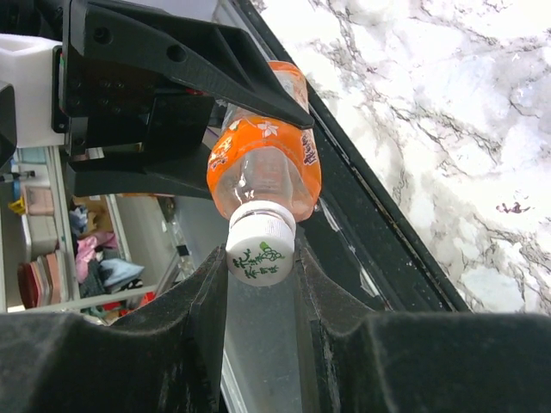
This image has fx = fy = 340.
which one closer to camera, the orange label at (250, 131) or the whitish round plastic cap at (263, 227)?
the whitish round plastic cap
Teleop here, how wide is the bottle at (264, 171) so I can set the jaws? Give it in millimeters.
57 millimeters
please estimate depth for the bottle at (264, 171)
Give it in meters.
0.162 meters
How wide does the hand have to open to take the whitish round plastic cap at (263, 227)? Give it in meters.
0.027 meters
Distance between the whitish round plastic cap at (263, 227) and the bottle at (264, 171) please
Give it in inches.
1.5 inches
